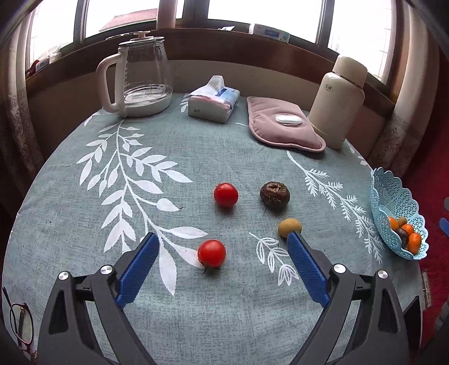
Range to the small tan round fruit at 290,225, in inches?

7.2 in

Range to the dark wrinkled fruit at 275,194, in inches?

8.3 in

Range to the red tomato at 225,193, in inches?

7.9 in

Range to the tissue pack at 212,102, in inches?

13.0 in

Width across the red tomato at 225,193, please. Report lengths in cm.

3.0 cm

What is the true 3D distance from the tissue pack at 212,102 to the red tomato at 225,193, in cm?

22.4 cm

